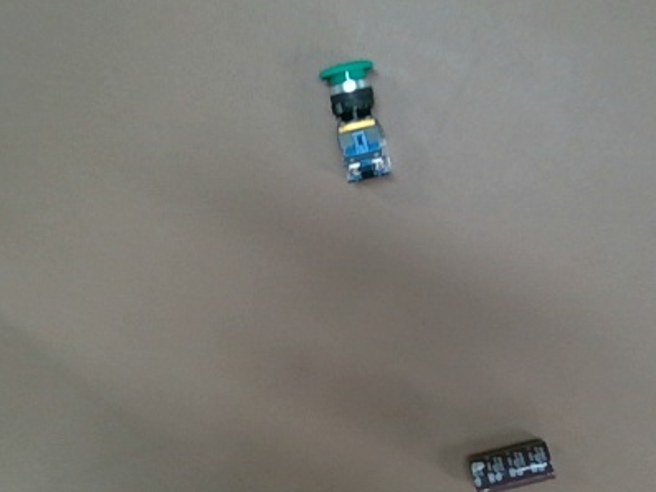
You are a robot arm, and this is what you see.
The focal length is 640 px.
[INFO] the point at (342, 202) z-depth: 48cm
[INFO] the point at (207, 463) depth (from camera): 52cm
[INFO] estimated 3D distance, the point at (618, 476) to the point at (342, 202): 31cm
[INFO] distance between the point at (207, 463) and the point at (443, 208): 28cm
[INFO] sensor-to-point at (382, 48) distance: 46cm
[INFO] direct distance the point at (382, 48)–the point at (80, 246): 27cm
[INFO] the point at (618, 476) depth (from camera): 48cm
